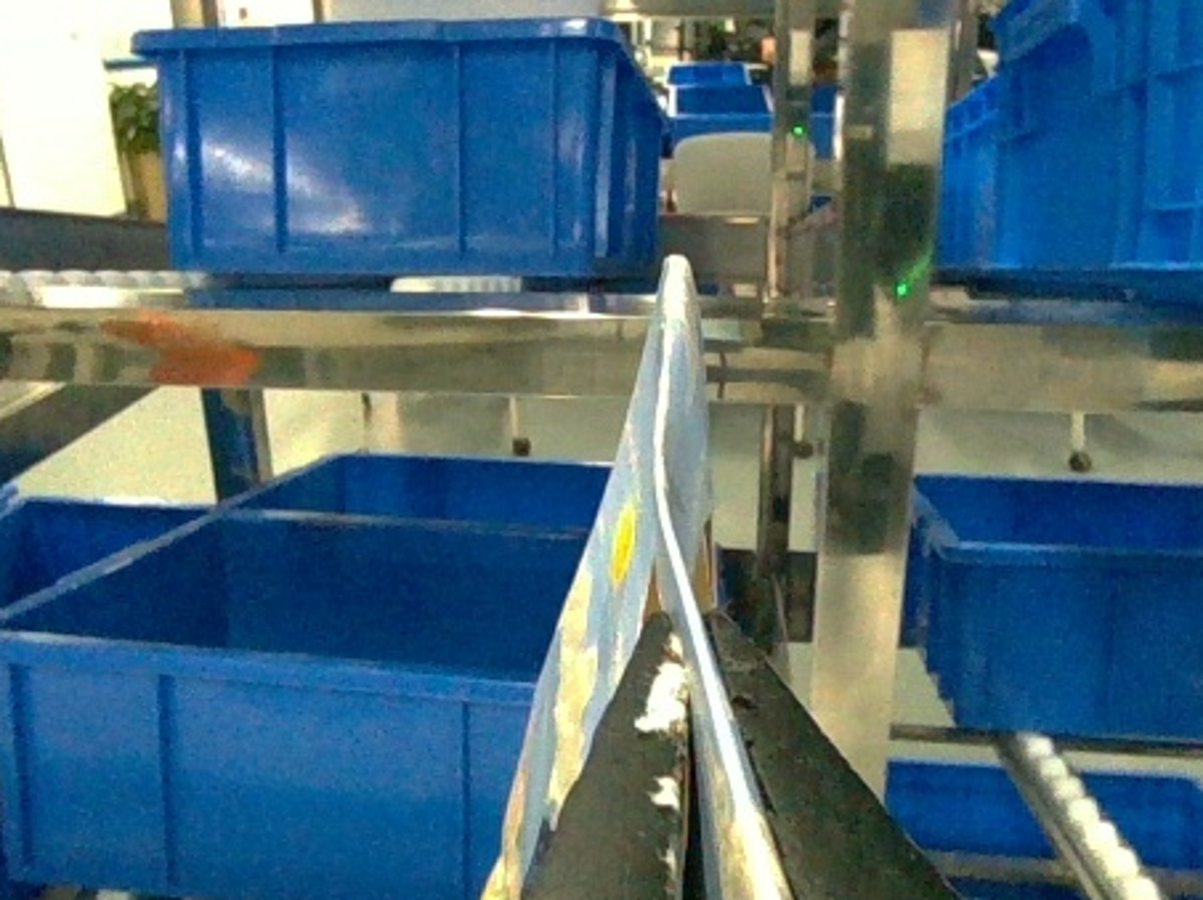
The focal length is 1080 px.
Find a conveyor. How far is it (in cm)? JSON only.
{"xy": [1095, 840], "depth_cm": 78.0}
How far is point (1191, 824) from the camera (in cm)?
127.0
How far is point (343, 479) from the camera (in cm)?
133.5
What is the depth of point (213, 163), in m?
0.780
